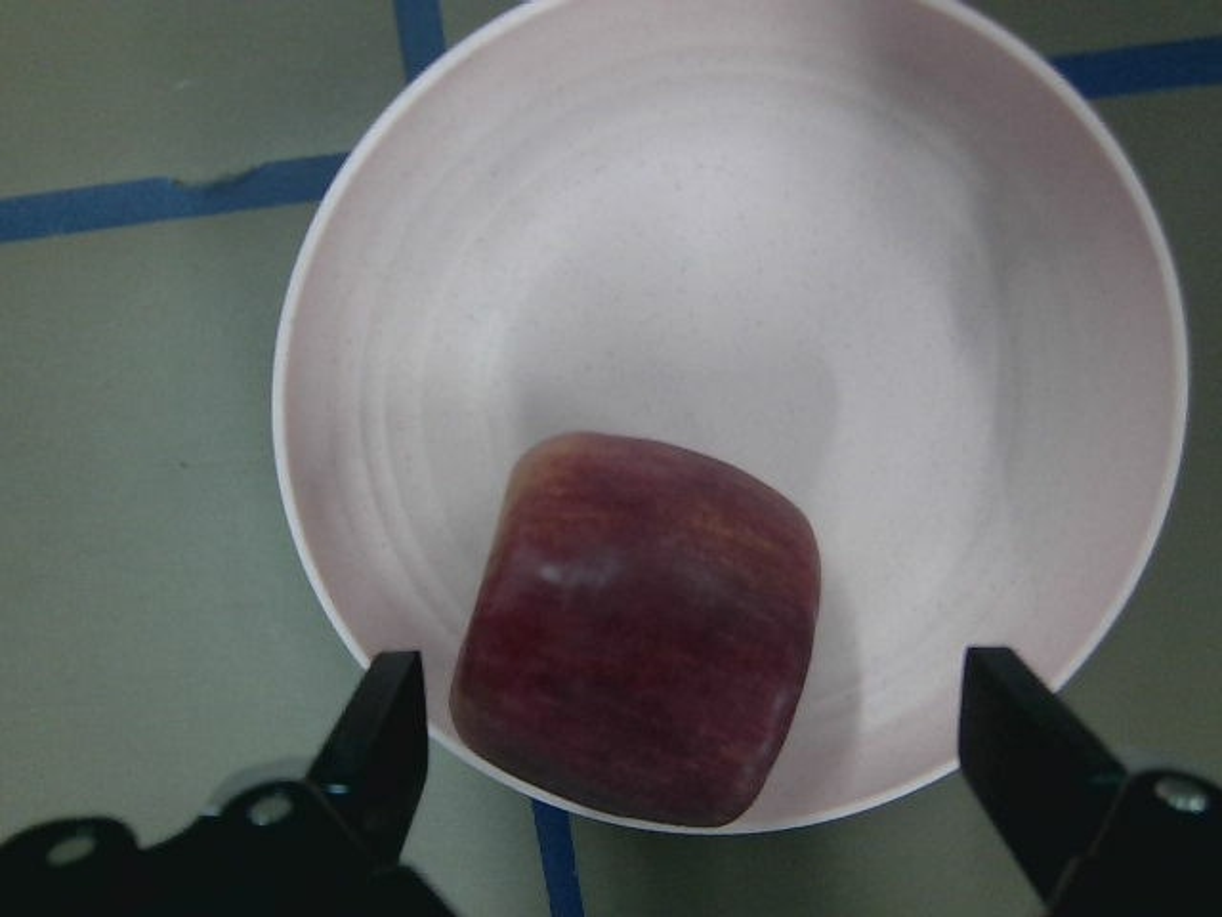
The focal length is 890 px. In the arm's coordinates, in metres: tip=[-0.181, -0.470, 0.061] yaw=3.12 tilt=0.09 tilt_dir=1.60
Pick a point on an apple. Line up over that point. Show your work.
Apple: at (634, 660)
Going straight down, the gripper lands at: (691, 671)
Error right in the image ≈ -0.010 m
Error up in the image ≈ 0.007 m
Image right, in the arm's axes = (cos(yaw), sin(yaw)) = (cos(3.12), sin(3.12)) = (-1.000, 0.022)
Image up, in the arm's axes = (-sin(yaw), cos(yaw)) = (-0.022, -1.000)
Move = error right * image right + error up * image up = -0.010 * (-1.000, 0.022) + 0.007 * (-0.022, -1.000) = (0.010, -0.007) m
Target = tip + move = (-0.181, -0.470) + (0.010, -0.007) = (-0.171, -0.477) m
Distance to move = sqrt(0.010^2 + (-0.007)^2) = 0.012 m
Lined up to begin with (within 0.02 m)? 0.012 < 0.02, so yes
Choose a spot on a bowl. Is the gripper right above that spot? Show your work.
Bowl: at (829, 247)
Going straight down, the gripper lands at: (691, 671)
Error right in the image ≈ 0.035 m
Error up in the image ≈ 0.068 m
Image right, in the arm's axes = (cos(yaw), sin(yaw)) = (cos(3.12), sin(3.12)) = (-1.000, 0.022)
Image up, in the arm's axes = (-sin(yaw), cos(yaw)) = (-0.022, -1.000)
Move = error right * image right + error up * image up = 0.035 * (-1.000, 0.022) + 0.068 * (-0.022, -1.000) = (-0.036, -0.067) m
Target = tip + move = (-0.181, -0.470) + (-0.036, -0.067) = (-0.217, -0.537) m
Distance to move = sqrt((-0.036)^2 + (-0.067)^2) = 0.076 m
Lined up (within 0.02 m)? 0.076 >= 0.02, so no
